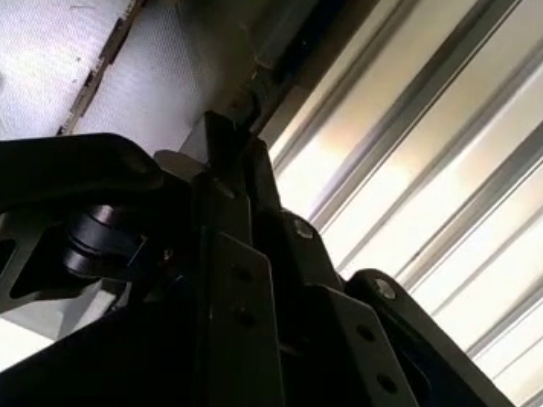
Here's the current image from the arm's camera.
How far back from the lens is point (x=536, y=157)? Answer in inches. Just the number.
7.2
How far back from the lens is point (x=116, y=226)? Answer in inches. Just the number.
4.2
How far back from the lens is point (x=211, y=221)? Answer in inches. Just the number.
4.2
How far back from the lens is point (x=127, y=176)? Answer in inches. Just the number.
4.2
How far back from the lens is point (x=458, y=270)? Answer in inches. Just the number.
8.0
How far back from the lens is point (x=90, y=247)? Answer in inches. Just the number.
4.2
